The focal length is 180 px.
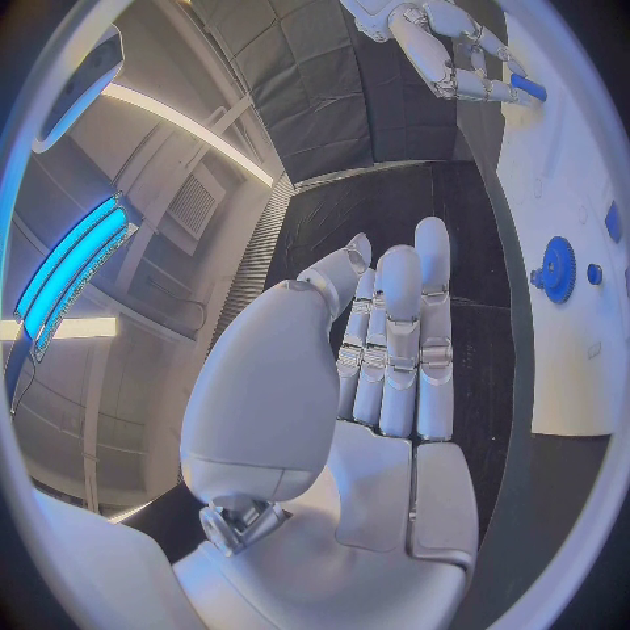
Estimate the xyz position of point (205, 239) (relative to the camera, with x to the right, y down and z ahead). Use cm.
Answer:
(-117.6, -62.8, 156.8)

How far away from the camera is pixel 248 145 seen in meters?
2.061

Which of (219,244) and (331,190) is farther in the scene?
(219,244)

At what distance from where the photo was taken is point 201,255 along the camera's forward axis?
5.091 feet

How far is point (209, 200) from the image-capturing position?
61.52 inches

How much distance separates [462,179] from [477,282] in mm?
705

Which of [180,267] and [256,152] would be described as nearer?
[180,267]

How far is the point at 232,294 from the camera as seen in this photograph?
1314 millimetres

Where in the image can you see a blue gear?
(557, 269)

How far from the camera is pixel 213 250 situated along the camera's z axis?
1609 millimetres

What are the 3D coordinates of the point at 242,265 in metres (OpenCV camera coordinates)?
(-0.646, -0.334, 1.398)

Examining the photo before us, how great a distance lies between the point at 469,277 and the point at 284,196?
1.565 metres

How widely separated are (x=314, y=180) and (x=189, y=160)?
1.258m

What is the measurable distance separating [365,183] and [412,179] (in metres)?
0.349

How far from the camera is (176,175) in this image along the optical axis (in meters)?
1.152

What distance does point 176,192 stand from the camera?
1166 mm

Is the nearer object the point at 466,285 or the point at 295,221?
the point at 466,285

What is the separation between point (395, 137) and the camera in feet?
3.299
